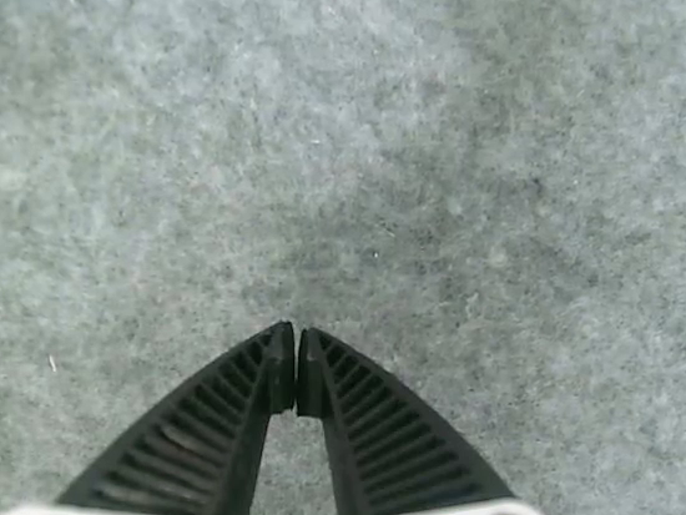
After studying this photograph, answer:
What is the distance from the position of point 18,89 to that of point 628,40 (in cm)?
15.5

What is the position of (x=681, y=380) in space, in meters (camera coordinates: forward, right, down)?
(0.159, 0.095, 0.035)

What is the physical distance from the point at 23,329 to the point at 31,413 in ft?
0.07

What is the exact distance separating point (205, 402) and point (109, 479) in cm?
2.5

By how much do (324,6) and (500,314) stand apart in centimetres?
9.2

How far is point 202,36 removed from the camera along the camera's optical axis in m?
0.14

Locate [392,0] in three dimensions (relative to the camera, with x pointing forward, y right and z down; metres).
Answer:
(0.142, 0.012, -0.065)

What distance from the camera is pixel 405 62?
5.66 inches

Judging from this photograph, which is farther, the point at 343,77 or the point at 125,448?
the point at 343,77

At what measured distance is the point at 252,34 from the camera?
0.14 metres

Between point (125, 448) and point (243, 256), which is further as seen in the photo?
point (243, 256)

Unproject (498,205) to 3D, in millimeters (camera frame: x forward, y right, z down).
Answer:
(149, 41, -14)

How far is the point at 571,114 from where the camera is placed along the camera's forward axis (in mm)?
150

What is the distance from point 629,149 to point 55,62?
148mm

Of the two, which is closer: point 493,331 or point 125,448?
point 125,448

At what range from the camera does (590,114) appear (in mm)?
151

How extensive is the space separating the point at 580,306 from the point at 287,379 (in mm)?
85

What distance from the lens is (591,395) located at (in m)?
0.16

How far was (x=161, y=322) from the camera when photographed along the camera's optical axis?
0.464 feet

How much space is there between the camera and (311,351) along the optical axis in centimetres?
12.0

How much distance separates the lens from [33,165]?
13.5 centimetres
